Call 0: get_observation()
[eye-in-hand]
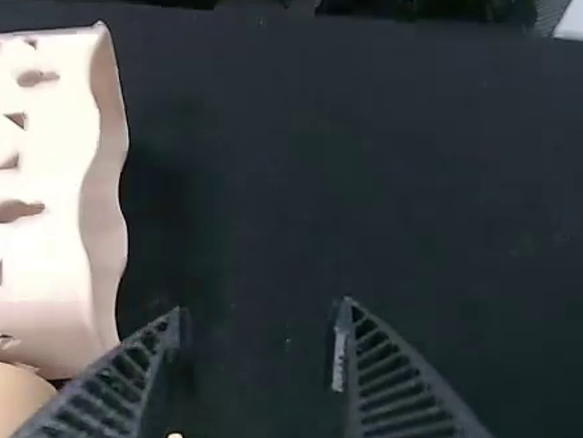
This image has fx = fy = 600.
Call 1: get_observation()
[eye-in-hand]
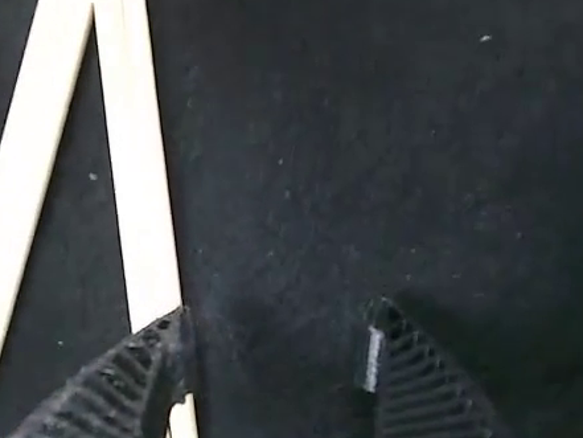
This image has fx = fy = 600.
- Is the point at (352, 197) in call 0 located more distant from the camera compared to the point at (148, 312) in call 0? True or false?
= true
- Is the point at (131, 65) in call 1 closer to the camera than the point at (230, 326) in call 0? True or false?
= true
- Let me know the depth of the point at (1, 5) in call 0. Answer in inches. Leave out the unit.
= 14.0
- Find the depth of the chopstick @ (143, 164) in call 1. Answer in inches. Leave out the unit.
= 5.1
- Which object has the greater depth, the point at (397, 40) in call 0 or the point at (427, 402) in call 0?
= point at (397, 40) in call 0
